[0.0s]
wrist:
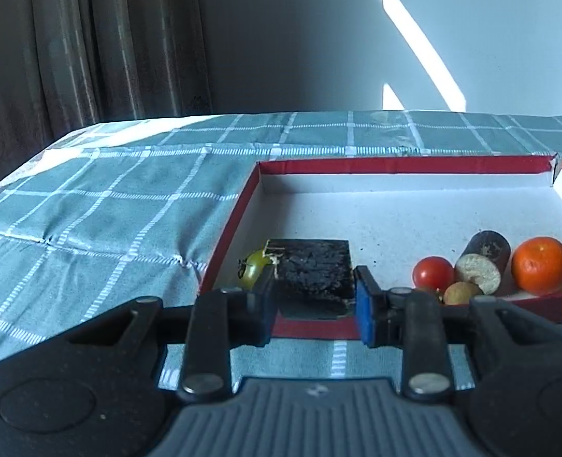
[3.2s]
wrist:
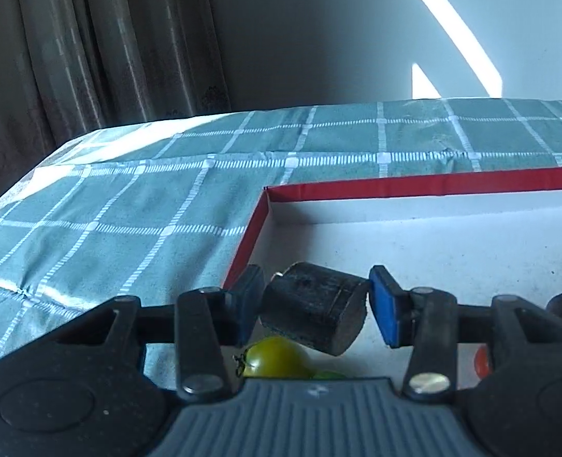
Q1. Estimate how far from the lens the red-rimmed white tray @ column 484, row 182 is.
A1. 25.6 cm

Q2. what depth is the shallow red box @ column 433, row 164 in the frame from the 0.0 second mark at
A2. 34.7 cm

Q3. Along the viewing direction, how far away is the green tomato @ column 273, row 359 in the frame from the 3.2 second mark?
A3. 17.0 cm

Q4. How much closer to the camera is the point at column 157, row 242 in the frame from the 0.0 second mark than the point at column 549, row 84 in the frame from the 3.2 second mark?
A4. 43.0 cm

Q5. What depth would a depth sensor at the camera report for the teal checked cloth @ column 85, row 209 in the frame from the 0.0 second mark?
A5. 38.8 cm

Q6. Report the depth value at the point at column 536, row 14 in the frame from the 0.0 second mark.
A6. 72.4 cm

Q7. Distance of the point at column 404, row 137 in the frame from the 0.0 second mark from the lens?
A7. 48.1 cm

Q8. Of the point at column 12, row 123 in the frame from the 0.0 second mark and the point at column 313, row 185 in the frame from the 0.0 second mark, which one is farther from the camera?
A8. the point at column 12, row 123 in the frame from the 0.0 second mark

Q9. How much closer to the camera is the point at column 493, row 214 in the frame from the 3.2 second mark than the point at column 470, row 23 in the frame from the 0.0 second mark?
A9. 57.1 cm

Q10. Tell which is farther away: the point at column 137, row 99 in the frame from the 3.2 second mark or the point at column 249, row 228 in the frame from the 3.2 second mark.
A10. the point at column 137, row 99 in the frame from the 3.2 second mark

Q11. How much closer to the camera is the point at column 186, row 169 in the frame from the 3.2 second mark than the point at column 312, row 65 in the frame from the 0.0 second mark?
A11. 69.8 cm

